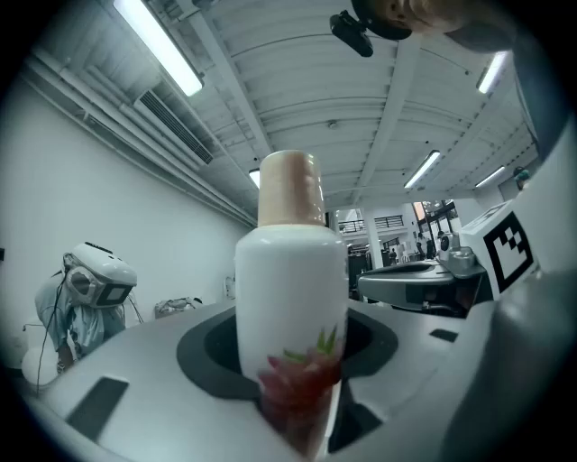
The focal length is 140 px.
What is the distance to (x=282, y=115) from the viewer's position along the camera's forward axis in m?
1.46

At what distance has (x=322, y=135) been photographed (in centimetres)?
179.9

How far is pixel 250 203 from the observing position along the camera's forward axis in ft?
12.23

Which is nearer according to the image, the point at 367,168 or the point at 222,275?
the point at 367,168

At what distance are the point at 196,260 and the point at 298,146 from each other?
276.3cm

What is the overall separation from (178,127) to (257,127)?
100.5 centimetres

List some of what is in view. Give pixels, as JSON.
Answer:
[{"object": "white bottle", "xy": [290, 290]}]

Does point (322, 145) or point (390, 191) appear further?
point (390, 191)

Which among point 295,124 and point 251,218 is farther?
point 251,218

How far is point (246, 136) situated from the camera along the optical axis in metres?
1.72

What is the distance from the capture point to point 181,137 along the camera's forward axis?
1277 mm

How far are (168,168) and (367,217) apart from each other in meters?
4.61

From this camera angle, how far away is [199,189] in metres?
2.15

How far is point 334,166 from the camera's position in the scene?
2.49 metres

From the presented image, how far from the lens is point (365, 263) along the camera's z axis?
3.58 metres

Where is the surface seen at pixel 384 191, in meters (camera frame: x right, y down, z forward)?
(2.831, -1.148, 3.426)

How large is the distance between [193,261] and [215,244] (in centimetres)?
71.3

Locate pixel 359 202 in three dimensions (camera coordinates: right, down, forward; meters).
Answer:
(2.136, -0.847, 3.760)
